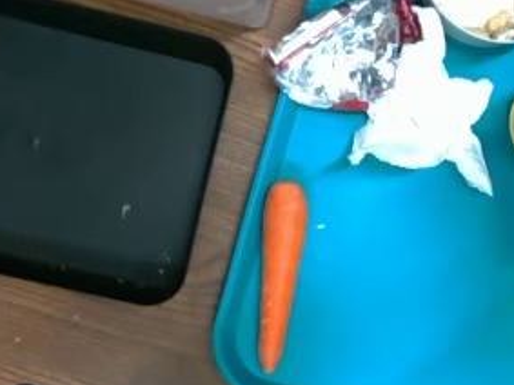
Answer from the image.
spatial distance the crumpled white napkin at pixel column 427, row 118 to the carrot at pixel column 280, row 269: 14.9 cm
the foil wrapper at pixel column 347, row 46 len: 10.6 cm
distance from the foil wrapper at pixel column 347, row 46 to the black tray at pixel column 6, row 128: 25.0 cm
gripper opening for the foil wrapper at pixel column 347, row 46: 6.8 cm
